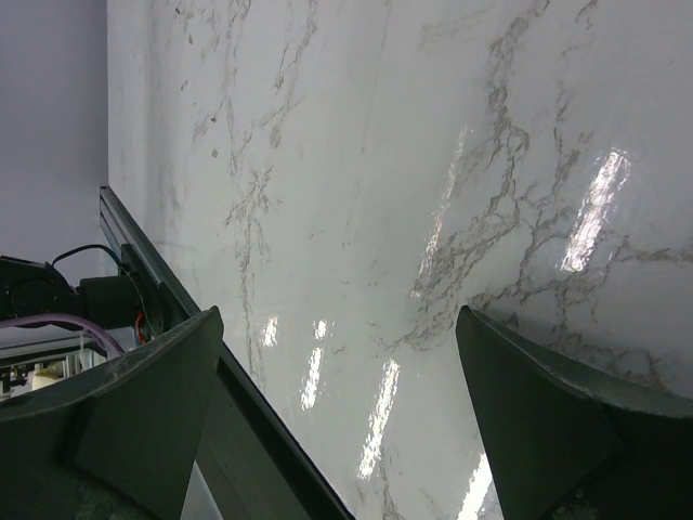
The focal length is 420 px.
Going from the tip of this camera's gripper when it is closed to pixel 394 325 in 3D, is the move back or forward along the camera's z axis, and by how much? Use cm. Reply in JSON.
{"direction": "forward", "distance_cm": 3.3}

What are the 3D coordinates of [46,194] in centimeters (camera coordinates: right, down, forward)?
(-48.0, -10.7, 67.4)

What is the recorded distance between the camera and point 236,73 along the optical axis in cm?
28.2

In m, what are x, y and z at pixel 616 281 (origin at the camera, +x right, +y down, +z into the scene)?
(0.073, 0.005, 0.113)

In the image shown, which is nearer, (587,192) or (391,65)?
(587,192)

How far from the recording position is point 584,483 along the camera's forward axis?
7.3 centimetres

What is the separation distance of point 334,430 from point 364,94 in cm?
16.9

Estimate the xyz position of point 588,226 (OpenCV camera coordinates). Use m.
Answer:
(0.068, -0.010, 0.118)

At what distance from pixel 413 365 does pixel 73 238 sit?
0.750 meters

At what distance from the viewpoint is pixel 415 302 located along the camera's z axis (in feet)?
0.563

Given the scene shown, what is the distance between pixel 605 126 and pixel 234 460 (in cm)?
32.9

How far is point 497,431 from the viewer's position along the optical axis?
0.114 m

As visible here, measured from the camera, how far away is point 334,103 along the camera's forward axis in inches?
7.99

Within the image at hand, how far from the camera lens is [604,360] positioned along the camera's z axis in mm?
117

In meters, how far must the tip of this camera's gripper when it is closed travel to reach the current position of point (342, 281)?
0.060

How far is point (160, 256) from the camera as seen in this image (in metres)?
0.474

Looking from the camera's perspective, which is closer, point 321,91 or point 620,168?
point 620,168

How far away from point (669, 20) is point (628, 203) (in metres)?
0.043

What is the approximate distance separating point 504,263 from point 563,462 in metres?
0.071

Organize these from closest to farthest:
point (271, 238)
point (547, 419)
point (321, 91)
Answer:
point (547, 419)
point (321, 91)
point (271, 238)

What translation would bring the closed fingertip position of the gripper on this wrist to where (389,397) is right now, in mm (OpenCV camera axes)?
(22, 40, 40)

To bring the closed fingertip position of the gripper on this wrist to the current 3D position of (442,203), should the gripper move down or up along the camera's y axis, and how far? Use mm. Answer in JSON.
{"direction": "up", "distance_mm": 42}

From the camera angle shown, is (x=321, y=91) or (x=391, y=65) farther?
(x=321, y=91)

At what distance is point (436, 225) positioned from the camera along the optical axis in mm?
160

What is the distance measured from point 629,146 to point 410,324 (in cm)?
9.8

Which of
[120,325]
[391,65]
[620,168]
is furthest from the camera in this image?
[120,325]

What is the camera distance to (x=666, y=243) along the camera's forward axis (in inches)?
4.08
